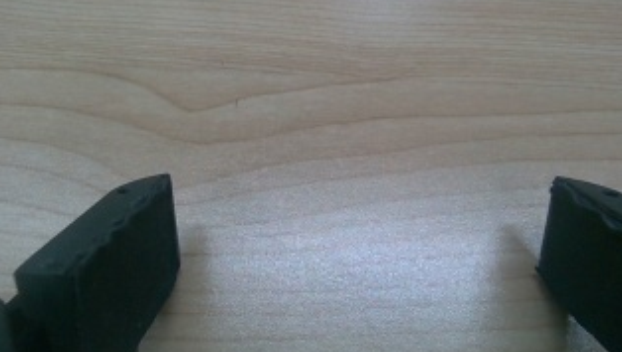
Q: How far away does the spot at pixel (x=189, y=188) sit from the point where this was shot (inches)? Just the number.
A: 4.7
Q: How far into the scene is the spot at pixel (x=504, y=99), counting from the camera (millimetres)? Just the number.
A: 131
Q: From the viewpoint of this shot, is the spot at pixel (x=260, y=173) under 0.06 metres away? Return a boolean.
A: false
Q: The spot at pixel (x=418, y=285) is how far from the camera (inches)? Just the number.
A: 4.2
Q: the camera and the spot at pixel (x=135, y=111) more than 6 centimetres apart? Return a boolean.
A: true
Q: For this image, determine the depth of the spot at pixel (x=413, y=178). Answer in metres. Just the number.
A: 0.120
